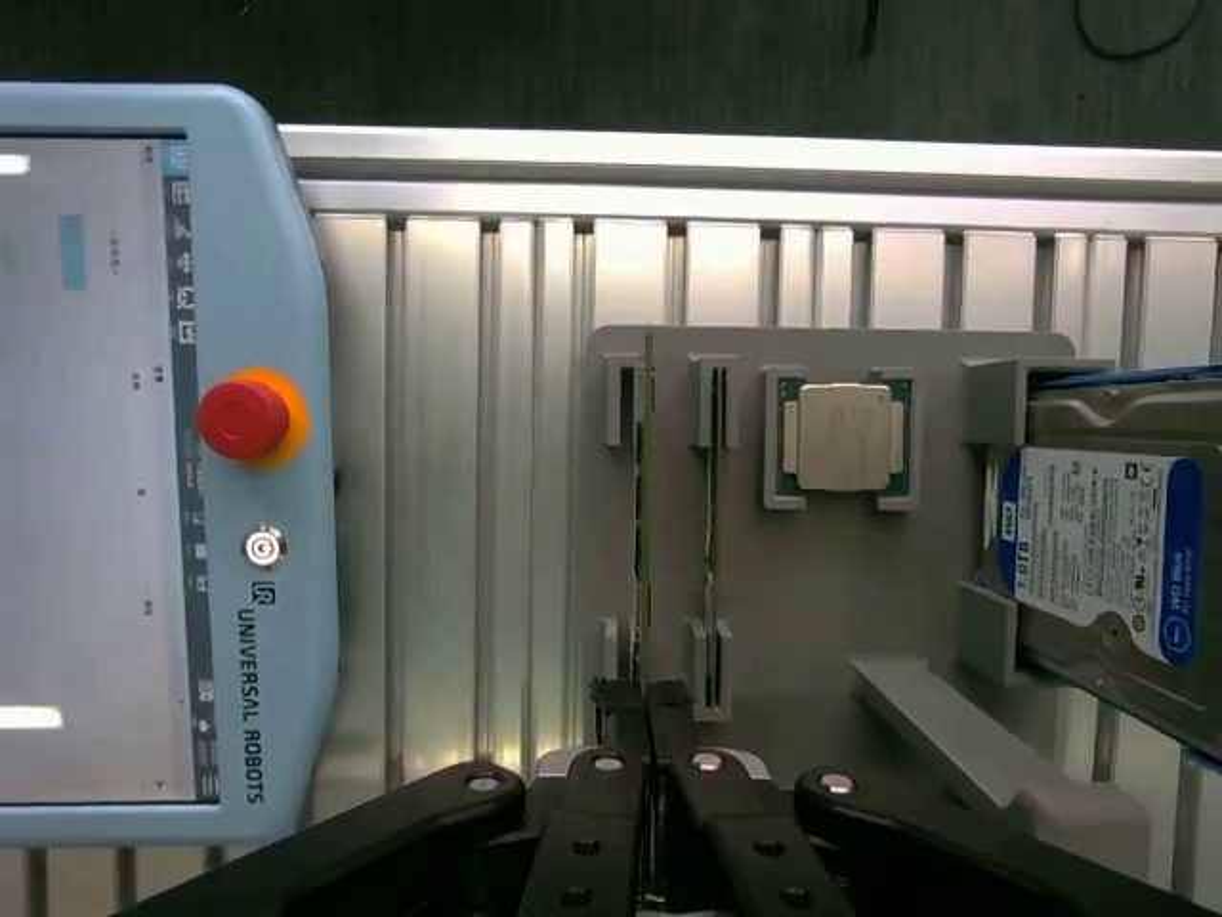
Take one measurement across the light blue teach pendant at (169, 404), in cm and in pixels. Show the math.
Physical size ≈ 29.4 cm
Edge pixels: (169, 85), (169, 845)
Apparent size = 845 − 85 = 760 px
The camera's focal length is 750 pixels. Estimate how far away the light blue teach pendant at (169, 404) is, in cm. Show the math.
Depth = focal length × physical size ÷ apparent size = 750 × 29.4 ÷ 760 = 29.0 cm
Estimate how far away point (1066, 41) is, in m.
1.175
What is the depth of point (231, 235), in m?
0.278
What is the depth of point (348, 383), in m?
0.321
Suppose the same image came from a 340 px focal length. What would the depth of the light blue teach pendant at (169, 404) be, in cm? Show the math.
Depth = focal length × physical size ÷ apparent size = 340 × 29.4 ÷ 760 = 13.2 cm
